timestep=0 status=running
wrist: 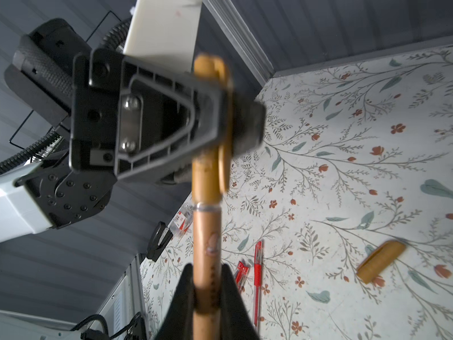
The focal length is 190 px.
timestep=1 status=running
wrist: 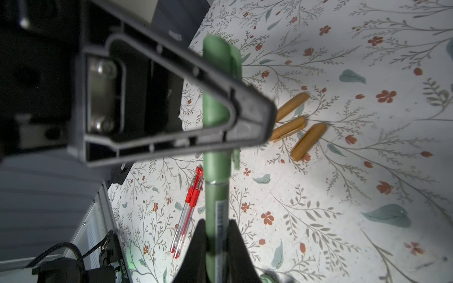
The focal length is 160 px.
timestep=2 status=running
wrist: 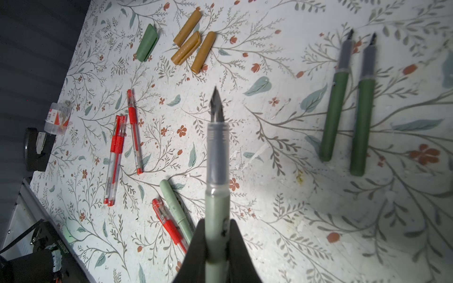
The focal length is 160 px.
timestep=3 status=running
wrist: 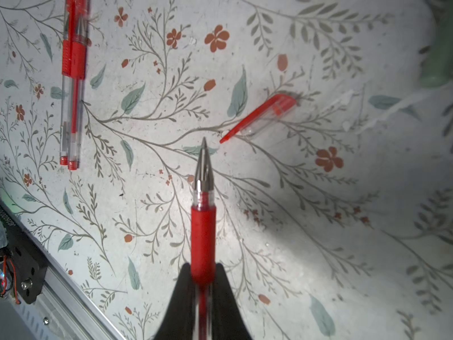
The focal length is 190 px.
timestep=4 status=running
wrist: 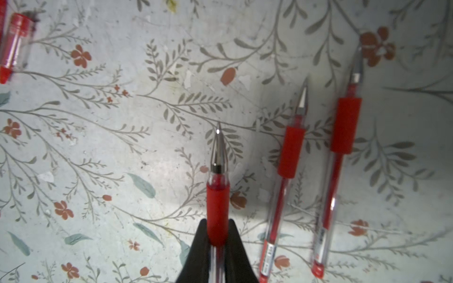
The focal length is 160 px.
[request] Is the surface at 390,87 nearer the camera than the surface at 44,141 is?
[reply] Yep.
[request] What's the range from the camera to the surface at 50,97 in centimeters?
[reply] 11.9 cm.
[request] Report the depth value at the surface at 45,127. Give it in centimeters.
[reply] 12.5 cm.
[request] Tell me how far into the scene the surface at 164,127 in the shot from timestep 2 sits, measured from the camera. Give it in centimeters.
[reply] 25.3 cm.
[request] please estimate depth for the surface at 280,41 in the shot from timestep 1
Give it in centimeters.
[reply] 29.7 cm.
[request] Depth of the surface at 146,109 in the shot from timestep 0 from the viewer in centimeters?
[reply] 9.4 cm.
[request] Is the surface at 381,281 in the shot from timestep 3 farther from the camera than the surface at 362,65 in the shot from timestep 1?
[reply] Nope.
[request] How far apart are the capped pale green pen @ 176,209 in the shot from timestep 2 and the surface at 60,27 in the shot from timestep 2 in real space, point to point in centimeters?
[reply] 56.7 cm.
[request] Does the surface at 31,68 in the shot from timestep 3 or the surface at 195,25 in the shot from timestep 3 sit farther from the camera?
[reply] The surface at 31,68 in the shot from timestep 3.
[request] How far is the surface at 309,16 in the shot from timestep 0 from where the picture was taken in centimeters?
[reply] 44.3 cm.
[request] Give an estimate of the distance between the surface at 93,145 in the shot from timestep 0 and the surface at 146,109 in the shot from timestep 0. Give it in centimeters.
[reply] 4.5 cm.
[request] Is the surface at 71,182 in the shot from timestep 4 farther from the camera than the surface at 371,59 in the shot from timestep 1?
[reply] Nope.
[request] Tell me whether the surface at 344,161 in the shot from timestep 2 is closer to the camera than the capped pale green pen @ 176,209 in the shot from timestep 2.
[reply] Yep.
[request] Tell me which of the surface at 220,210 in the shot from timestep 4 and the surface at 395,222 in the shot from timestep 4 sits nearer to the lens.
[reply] The surface at 220,210 in the shot from timestep 4.
